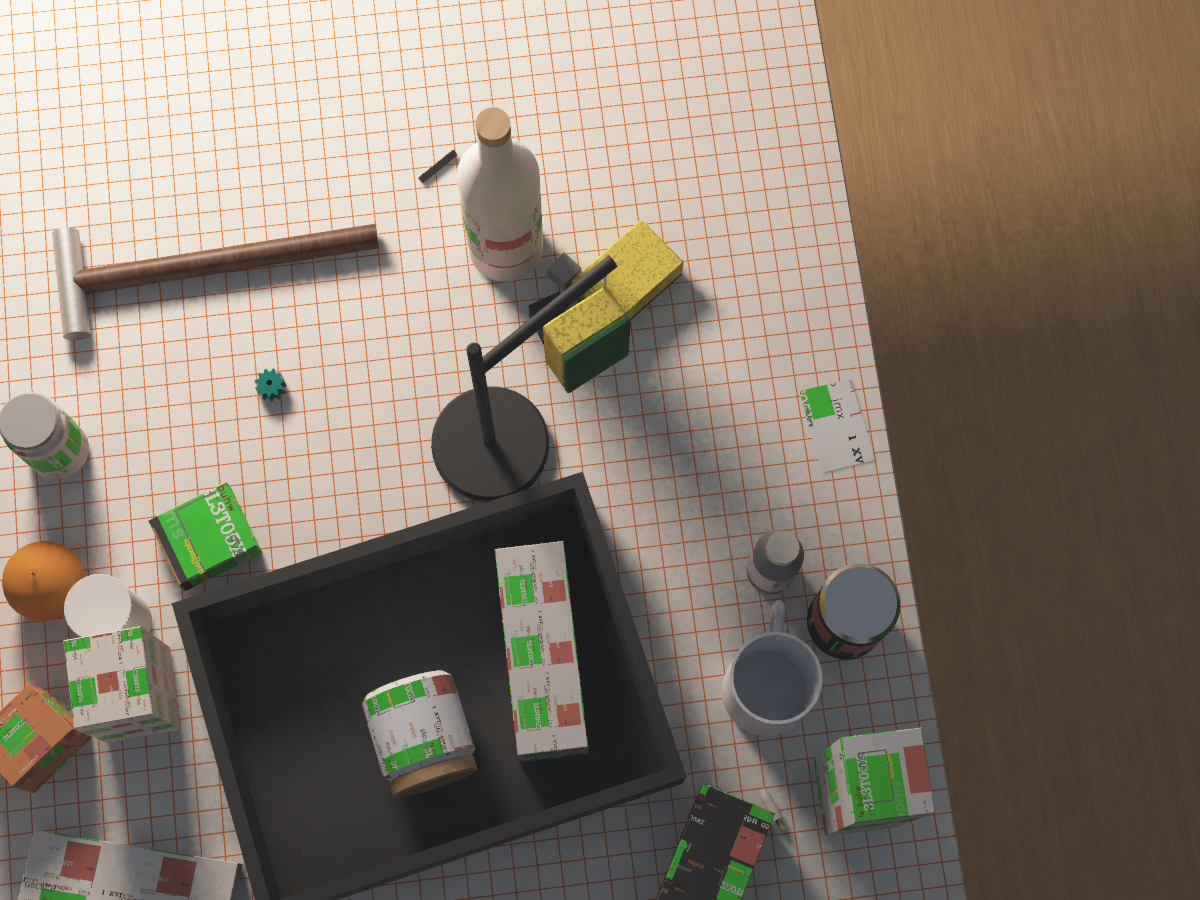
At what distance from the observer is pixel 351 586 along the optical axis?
1856 mm

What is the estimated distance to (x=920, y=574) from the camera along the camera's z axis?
8.394 feet

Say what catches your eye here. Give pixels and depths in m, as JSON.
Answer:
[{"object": "cube", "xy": [564, 271], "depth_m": 1.916}, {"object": "box", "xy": [205, 536], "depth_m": 1.839}]

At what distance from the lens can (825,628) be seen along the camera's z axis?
1.761 meters

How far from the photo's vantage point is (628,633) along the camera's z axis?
1.775 meters

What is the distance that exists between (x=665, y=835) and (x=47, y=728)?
57.6 cm

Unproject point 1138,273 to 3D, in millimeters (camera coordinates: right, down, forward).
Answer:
(746, -245, 2667)

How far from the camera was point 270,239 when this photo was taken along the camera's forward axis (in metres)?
1.947

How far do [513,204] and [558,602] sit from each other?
369mm

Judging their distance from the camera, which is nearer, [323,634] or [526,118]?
[323,634]

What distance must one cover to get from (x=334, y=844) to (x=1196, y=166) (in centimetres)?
161.3

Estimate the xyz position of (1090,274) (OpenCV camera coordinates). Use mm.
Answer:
(679, -243, 2666)

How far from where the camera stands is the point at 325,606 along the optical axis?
72.88 inches

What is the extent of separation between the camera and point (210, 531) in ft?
6.039

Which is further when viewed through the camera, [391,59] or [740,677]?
[391,59]

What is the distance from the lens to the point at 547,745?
1754 millimetres

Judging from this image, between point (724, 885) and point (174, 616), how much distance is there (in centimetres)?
58.2

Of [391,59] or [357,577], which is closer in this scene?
[357,577]
